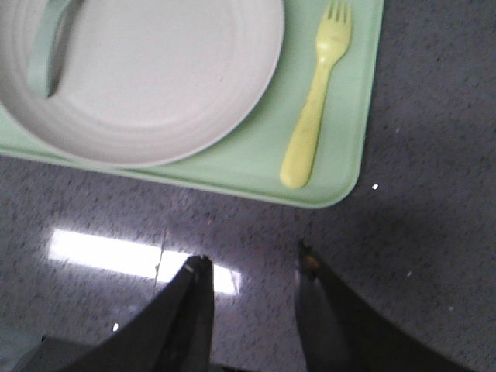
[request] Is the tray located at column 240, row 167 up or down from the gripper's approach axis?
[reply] In the gripper's frame, pointing straight at the tray located at column 240, row 167 requires the gripper to move down.
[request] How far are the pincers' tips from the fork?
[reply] The fork is 9.3 in away.
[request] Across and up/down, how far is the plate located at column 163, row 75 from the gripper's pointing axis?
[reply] Go 2.7 in to the left and 1.6 in up.
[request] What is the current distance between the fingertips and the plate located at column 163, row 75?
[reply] 9.0 in away.
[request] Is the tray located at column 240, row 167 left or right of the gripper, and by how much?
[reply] Best guess: 0.3 in to the left.
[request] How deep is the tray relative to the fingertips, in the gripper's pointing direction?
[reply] The tray is 7.1 in ahead.
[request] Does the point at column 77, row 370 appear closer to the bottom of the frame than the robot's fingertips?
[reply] Yes.
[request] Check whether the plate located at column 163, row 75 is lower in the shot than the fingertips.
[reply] No.
